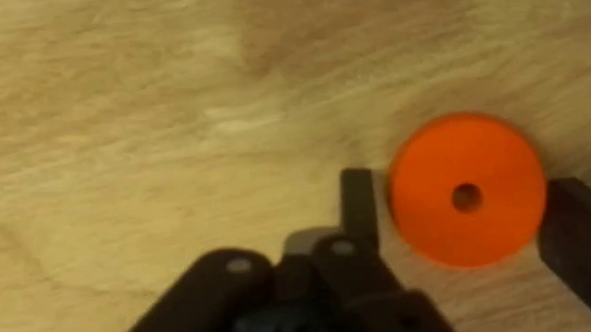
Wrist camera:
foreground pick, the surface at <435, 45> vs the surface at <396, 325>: The surface at <396, 325>
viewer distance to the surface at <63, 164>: 178 mm
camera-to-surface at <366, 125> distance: 165 mm
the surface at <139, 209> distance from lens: 178 mm
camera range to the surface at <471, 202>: 159 mm
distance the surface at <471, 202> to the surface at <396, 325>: 70 mm
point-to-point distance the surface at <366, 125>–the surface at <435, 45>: 25 mm
